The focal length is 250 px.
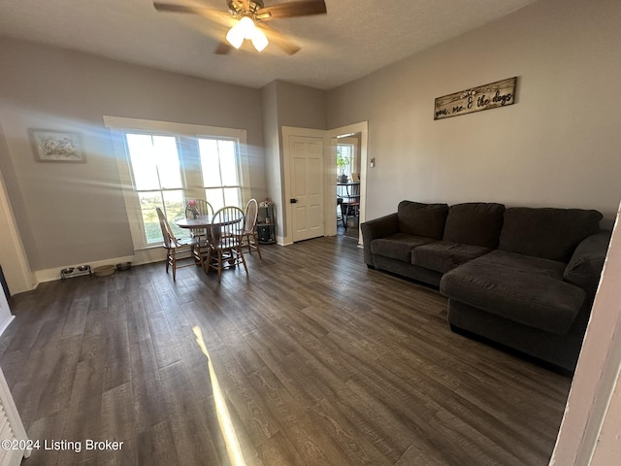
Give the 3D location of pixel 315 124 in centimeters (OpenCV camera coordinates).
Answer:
(10, -209, 475)

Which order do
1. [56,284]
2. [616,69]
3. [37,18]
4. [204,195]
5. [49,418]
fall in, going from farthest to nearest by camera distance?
[204,195]
[56,284]
[37,18]
[616,69]
[49,418]

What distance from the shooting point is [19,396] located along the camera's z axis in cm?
153

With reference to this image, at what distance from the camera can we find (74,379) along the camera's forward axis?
5.46 feet

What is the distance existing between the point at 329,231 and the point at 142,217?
338cm

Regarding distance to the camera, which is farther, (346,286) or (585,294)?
(346,286)

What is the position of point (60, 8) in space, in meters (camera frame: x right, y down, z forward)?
(-2.31, -2.08, 2.28)

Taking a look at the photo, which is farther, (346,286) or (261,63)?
(261,63)

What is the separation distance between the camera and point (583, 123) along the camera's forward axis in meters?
2.24

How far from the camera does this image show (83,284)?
10.3 ft

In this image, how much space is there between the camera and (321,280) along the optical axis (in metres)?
3.12

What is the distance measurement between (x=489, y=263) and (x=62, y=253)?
501cm

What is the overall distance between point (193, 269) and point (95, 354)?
1.83m

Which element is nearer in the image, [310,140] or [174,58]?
[174,58]

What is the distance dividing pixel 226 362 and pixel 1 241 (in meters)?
3.17

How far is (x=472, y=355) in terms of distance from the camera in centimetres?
179

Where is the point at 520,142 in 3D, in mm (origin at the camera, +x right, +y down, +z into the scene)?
(2225, -961, 2611)

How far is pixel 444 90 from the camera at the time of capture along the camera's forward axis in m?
3.12

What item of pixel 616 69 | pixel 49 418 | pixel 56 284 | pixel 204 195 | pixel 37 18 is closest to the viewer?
pixel 49 418

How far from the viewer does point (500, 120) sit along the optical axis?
2725mm

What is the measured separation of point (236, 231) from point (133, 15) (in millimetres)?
2425

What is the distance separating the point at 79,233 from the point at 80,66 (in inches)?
84.4

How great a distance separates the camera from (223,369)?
5.67ft
